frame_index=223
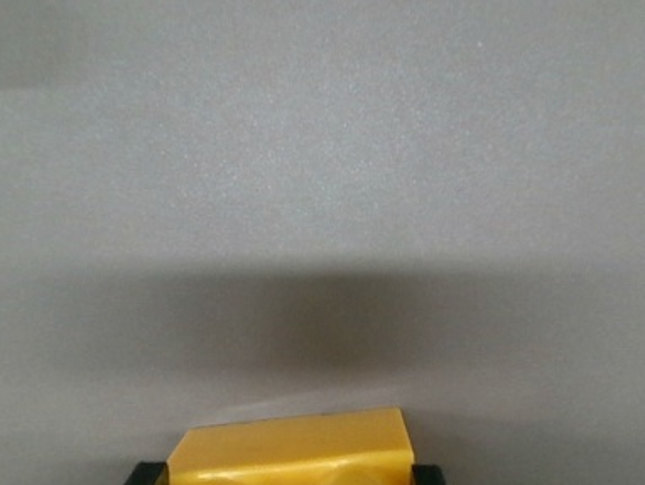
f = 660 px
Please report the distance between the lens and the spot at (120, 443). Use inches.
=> 7.5 in.
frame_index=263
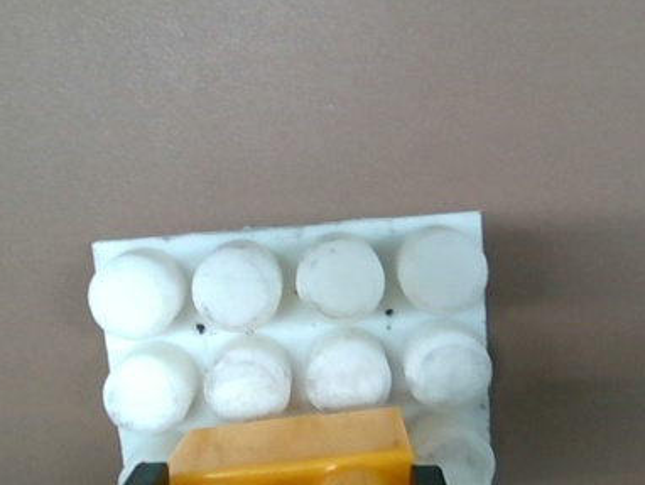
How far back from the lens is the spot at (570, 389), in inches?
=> 8.9 in.
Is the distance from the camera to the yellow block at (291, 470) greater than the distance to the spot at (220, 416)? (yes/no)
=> No.
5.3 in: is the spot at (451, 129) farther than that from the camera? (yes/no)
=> Yes.
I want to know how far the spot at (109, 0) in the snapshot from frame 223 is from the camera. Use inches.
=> 7.3 in.
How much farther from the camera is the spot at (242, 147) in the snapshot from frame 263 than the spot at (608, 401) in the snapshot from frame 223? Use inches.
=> 1.1 in.
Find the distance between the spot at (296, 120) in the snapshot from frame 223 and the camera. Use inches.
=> 7.3 in.
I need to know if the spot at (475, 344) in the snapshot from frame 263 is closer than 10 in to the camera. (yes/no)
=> Yes.
